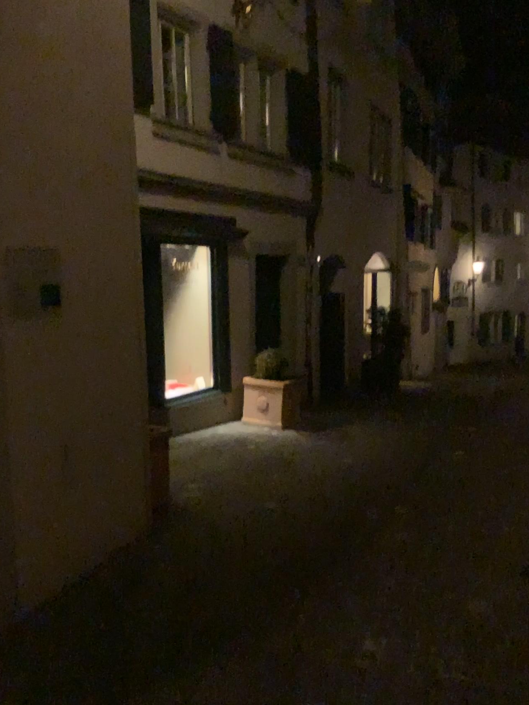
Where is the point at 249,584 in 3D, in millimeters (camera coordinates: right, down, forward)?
(-85, 1276, 3662)

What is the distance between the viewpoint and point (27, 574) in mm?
3121

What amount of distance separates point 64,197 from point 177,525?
2.38 m

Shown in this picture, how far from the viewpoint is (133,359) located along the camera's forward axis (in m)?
4.03

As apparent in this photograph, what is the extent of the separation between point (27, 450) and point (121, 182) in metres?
1.67

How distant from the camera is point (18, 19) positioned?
117 inches

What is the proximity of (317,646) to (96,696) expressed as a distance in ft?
3.29

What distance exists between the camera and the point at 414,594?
11.7ft

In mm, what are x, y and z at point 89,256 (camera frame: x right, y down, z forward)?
(-936, -513, 3569)

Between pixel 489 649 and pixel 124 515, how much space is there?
84.6 inches

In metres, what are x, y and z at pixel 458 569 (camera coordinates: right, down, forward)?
(1.12, 1.26, 3.89)

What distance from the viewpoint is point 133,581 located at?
362 centimetres

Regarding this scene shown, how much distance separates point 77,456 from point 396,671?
1.87 m

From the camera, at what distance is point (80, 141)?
349 centimetres

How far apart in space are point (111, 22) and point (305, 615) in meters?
3.37

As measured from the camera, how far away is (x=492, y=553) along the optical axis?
4.12 m

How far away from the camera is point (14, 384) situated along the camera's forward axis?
298cm

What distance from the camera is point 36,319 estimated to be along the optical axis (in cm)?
313
